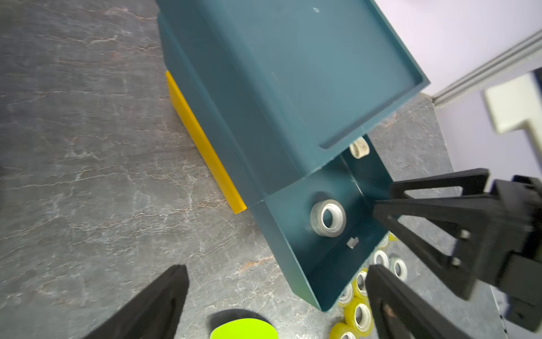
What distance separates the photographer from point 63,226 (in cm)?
22.5

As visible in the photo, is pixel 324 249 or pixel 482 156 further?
pixel 482 156

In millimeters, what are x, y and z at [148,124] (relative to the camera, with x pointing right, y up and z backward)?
(-194, 61, -294)

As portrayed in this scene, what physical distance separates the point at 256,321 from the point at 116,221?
224 mm

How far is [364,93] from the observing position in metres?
0.150

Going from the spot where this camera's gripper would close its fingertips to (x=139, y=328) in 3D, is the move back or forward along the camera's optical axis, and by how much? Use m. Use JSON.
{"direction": "back", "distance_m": 0.028}

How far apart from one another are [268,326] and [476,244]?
259 mm

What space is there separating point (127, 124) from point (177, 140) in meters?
0.071

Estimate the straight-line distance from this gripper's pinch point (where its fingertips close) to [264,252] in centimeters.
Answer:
22.4

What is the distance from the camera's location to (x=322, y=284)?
20.9 cm

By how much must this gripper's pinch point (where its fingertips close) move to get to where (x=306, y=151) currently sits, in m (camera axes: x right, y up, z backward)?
(0.019, 0.059, -0.015)

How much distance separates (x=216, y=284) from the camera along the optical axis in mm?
266

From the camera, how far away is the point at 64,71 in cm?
27.2

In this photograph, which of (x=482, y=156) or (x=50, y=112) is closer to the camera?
(x=50, y=112)

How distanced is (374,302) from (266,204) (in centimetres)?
11.3

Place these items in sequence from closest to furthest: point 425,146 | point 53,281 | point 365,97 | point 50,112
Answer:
point 365,97
point 53,281
point 50,112
point 425,146

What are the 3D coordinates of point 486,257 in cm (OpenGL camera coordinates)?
(14.3, -5.7, -12.7)

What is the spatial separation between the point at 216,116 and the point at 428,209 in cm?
19.1

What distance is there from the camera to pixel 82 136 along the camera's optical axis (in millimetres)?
258

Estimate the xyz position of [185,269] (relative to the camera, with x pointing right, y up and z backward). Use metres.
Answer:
(-0.043, -0.047, -0.093)

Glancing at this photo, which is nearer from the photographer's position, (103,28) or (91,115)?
(91,115)

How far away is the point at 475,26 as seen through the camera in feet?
1.585

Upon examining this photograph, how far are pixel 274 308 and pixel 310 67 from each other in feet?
1.004

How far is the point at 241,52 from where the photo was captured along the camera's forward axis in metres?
0.115

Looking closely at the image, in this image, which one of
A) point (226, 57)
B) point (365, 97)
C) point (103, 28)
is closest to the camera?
point (226, 57)

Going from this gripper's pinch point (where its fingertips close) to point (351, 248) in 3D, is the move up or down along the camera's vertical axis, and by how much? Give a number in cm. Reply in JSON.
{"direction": "down", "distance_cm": 4.6}

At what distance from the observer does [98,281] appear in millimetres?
223
